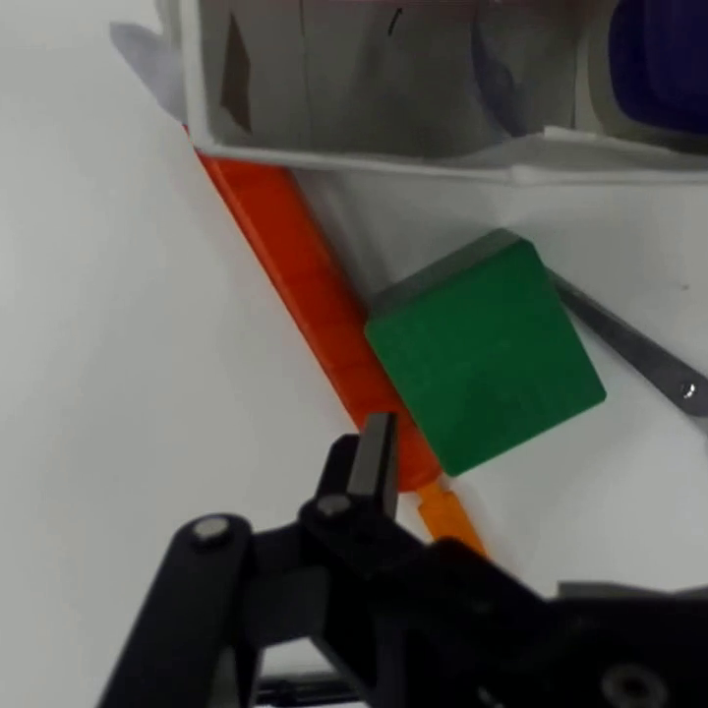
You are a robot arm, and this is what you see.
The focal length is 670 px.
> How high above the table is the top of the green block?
4.9 cm
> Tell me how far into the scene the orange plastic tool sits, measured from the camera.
19.9 cm
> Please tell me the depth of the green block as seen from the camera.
17.8 cm
